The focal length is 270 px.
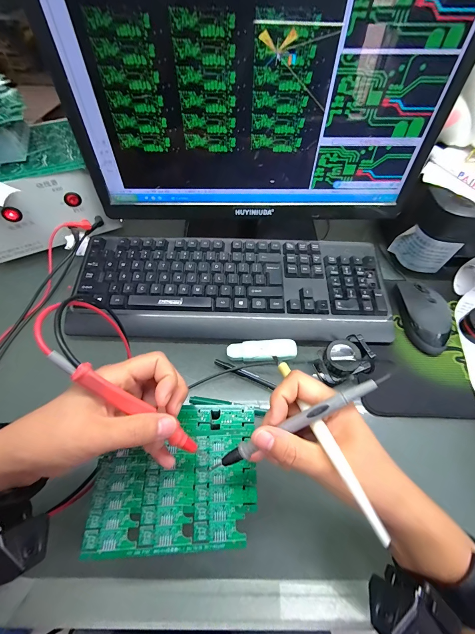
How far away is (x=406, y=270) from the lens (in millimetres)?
438

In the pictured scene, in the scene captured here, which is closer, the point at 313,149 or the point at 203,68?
the point at 203,68

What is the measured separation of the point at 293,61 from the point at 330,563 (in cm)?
48.6

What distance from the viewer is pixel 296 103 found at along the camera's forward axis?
30.0 centimetres

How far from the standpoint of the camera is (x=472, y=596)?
17.5 cm

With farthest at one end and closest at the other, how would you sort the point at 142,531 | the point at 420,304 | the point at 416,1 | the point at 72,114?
1. the point at 420,304
2. the point at 72,114
3. the point at 416,1
4. the point at 142,531

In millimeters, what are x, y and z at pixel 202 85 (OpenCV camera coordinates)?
(-38, -249, 289)

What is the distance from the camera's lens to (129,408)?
20.5cm

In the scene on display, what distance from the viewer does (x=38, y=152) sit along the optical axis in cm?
38.1

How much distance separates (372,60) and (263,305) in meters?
0.281

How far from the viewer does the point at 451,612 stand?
7.17 inches

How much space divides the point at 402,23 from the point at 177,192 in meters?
0.289

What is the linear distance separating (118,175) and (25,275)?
23.6 centimetres

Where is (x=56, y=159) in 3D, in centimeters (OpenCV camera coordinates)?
(-25.0, -21.7, 36.9)

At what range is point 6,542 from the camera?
181 mm

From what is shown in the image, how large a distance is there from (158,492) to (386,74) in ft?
1.534

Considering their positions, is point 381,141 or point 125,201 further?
point 125,201

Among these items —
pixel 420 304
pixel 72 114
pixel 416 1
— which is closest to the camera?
pixel 416 1

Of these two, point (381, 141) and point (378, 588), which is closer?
point (378, 588)

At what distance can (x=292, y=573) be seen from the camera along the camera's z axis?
0.243 m

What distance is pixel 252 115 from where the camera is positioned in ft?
1.014

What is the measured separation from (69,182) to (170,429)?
37.7 cm

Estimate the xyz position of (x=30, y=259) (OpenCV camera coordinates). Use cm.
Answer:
(-33.7, -9.4, 43.5)
